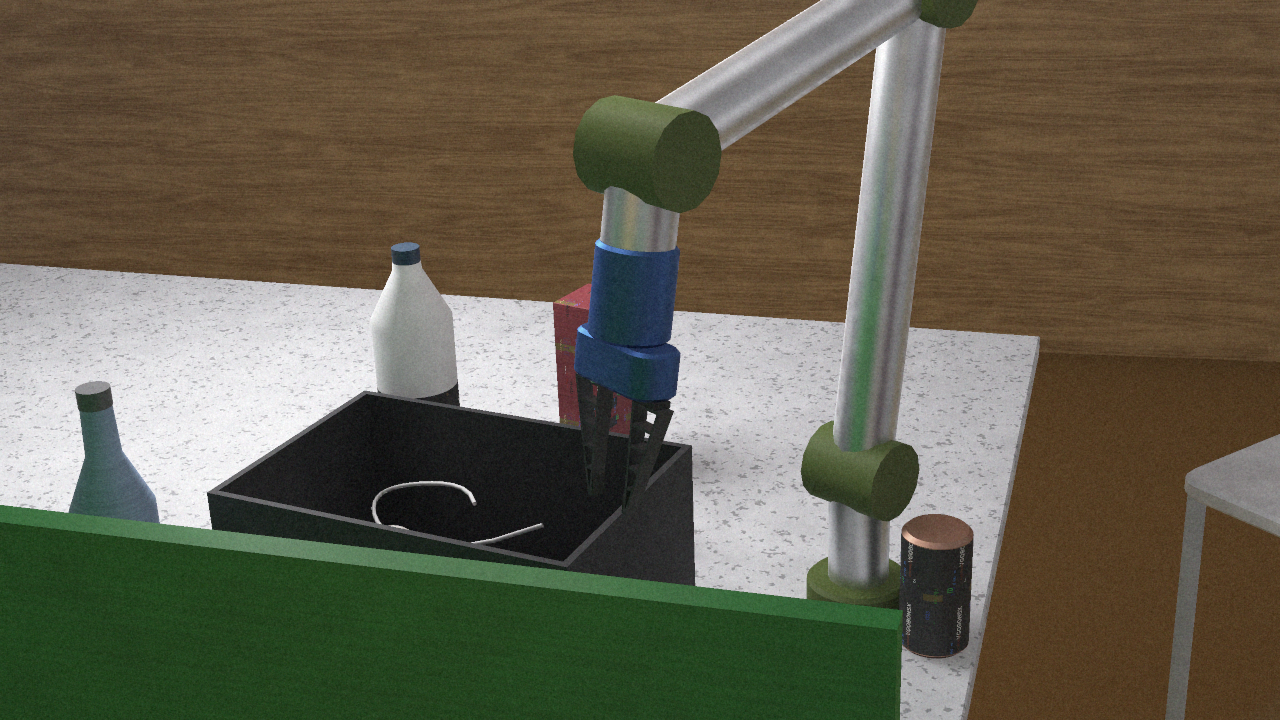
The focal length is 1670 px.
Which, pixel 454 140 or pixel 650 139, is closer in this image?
pixel 650 139

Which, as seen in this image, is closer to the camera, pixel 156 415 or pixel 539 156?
pixel 156 415

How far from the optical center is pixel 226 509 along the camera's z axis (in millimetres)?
1557

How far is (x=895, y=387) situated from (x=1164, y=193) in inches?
102.96

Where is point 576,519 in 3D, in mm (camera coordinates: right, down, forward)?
(-65, 163, 1705)

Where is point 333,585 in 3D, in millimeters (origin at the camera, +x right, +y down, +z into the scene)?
(-173, 127, 944)

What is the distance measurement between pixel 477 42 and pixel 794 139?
0.817 metres

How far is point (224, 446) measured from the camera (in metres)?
2.066

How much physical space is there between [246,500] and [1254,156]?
2995 millimetres

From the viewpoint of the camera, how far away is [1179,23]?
3.792 meters

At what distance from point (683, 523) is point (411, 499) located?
33.1cm

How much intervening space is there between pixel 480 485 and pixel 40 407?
775mm

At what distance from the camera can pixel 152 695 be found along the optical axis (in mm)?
1015

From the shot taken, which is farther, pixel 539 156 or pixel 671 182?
pixel 539 156

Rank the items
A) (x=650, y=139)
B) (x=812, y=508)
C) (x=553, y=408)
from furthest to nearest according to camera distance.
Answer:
(x=553, y=408) > (x=812, y=508) > (x=650, y=139)

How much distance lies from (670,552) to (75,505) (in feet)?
1.796

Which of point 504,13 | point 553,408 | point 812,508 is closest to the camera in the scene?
point 812,508

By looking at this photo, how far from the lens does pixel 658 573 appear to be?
1.588 m

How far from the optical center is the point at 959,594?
154.2 centimetres

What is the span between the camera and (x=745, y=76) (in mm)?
1308

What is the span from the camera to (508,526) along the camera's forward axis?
5.734 feet

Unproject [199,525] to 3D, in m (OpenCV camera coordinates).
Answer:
(-0.493, 0.185, 1.871)

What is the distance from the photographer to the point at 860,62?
13.001ft
